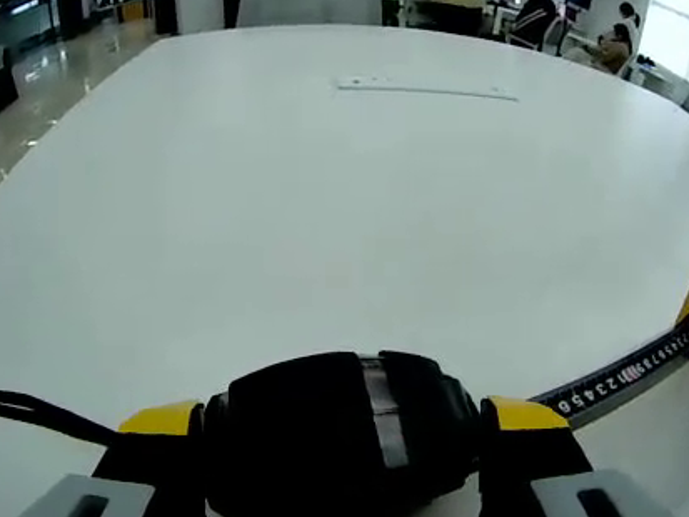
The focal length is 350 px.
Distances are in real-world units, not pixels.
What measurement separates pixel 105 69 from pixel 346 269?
14.299 feet

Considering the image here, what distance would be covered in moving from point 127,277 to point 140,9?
6227 mm

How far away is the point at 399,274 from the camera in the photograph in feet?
0.713

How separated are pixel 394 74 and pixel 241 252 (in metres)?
0.436

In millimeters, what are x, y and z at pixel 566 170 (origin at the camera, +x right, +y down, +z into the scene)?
(247, -93, 329)

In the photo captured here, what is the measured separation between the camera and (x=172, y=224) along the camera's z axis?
0.237 m

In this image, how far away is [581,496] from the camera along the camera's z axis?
0.051 m

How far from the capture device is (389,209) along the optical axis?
26.1 cm

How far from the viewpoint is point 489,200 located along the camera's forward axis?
0.278 meters

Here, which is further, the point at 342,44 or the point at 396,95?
the point at 342,44

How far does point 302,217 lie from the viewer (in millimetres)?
250

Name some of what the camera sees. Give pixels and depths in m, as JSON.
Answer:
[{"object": "case", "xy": [346, 436], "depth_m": 0.074}]

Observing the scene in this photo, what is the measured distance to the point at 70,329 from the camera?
16.8 centimetres

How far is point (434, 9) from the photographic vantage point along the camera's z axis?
7.647 ft

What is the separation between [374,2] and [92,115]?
97.1 centimetres

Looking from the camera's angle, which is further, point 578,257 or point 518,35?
point 518,35

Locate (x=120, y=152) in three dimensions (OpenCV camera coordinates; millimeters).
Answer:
(-239, -106, 309)

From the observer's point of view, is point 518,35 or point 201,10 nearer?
point 518,35
